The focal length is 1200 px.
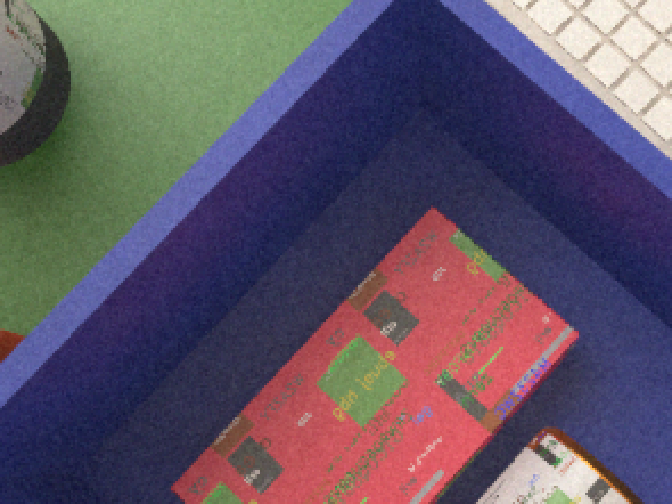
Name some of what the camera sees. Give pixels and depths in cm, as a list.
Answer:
- box [374, 418]: 52.5 cm

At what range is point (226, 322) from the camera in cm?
57.8

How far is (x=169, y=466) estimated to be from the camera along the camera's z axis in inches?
22.43

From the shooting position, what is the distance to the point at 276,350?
57.4cm

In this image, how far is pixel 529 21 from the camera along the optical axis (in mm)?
578
